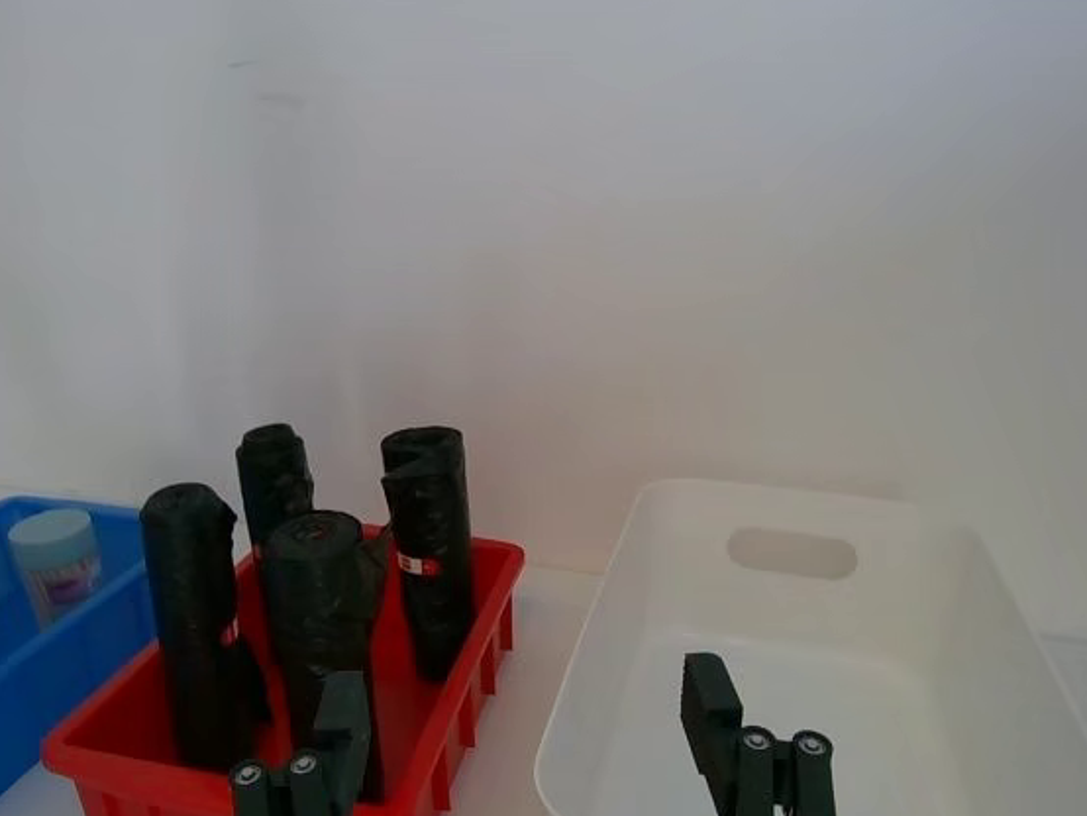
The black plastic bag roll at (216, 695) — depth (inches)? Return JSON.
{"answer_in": 15.6}
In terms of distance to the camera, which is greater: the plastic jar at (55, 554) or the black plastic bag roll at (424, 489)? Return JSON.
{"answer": "plastic jar"}
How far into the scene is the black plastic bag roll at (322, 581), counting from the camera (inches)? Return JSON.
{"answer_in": 12.9}
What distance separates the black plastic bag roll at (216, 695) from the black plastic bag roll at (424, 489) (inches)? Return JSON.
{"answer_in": 6.0}
